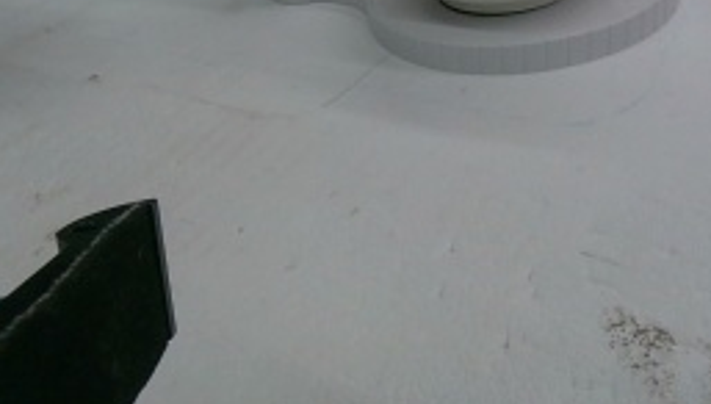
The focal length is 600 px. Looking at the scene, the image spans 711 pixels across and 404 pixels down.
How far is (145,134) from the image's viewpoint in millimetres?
303

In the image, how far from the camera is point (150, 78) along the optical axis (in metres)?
0.349

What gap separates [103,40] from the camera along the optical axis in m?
0.409

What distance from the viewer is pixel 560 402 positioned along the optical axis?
0.155 m

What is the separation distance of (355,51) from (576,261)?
18.4 cm

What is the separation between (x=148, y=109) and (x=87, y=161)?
0.045 metres

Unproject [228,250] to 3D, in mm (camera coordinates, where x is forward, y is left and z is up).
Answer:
(226, 47, -18)

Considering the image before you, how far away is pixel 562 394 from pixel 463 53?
6.85 inches

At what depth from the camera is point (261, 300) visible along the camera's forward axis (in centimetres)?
20.4

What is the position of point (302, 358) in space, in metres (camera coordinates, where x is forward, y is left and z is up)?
(0.183, 0.016, -0.047)

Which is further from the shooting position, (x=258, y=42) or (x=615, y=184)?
(x=258, y=42)

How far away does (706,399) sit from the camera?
0.482 feet

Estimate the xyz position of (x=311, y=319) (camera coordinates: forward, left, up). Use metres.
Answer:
(0.194, 0.014, -0.038)

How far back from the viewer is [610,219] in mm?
198

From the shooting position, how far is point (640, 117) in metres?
0.235

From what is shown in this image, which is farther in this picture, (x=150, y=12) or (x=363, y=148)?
(x=150, y=12)

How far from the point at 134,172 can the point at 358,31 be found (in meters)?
0.146

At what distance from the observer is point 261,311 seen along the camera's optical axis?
0.201 m

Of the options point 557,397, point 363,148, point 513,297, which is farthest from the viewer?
point 363,148

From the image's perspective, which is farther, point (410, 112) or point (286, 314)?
point (410, 112)

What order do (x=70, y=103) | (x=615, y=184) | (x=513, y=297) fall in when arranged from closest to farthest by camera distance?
(x=513, y=297)
(x=615, y=184)
(x=70, y=103)

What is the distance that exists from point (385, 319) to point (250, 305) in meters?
0.047

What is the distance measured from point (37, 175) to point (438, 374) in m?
0.223
